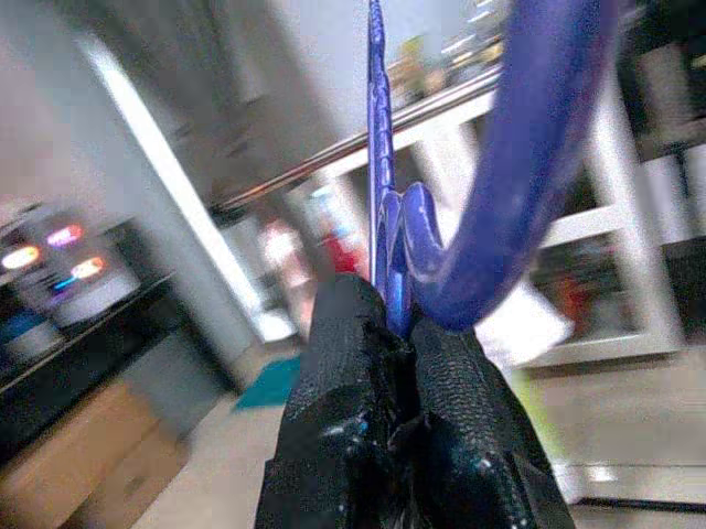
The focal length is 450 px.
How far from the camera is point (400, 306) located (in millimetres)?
80

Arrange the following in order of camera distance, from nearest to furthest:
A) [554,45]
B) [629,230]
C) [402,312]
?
[554,45]
[402,312]
[629,230]

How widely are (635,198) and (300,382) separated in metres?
1.083

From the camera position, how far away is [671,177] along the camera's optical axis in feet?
3.007

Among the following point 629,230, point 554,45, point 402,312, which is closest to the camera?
point 554,45

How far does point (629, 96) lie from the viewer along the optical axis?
3.026ft

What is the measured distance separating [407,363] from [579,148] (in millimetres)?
40

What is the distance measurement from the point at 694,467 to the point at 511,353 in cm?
62.4

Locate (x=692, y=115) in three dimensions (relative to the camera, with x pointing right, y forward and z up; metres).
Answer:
(0.690, 0.893, 0.294)

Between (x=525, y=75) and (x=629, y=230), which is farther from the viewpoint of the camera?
(x=629, y=230)

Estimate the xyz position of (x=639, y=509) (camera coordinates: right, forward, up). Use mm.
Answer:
(550, 845, -475)

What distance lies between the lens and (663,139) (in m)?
0.911

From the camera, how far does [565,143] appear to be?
50mm

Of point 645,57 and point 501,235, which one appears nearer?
point 501,235

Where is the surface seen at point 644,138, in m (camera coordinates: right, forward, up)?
(0.619, 0.930, 0.258)

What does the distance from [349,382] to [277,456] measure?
0.013m

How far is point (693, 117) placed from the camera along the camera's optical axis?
0.894 metres

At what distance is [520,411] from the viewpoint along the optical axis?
0.065 m

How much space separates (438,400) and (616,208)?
1.072 m

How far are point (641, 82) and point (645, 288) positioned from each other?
0.453 meters

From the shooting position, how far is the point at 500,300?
6.5 cm

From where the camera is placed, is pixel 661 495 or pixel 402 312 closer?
pixel 402 312

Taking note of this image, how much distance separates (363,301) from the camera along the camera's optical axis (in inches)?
3.04
